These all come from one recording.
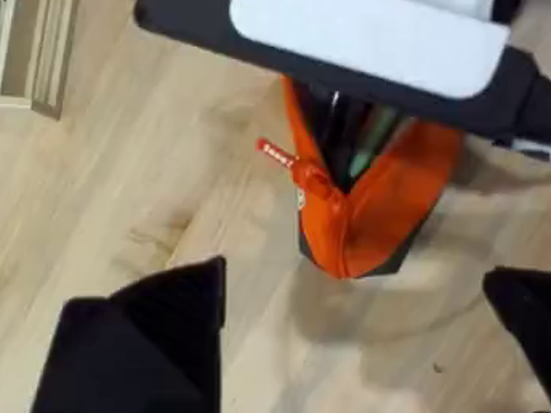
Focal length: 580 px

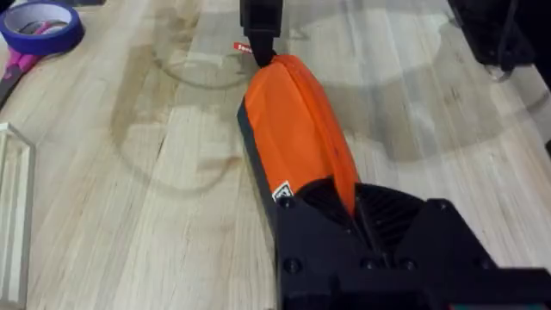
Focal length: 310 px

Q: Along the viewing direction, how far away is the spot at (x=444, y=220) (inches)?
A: 5 inches.
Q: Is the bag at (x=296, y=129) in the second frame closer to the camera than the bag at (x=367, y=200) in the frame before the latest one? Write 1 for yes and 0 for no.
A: 1
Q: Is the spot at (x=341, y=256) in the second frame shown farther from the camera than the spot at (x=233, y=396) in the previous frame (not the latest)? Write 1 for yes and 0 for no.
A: 0
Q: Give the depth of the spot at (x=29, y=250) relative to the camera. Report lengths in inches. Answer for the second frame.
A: 11 inches.
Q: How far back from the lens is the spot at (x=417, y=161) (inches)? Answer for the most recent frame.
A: 12 inches.
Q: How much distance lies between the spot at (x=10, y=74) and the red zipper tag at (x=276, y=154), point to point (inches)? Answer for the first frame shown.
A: 11 inches.
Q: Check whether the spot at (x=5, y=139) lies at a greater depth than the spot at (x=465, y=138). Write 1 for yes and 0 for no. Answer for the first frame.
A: 1
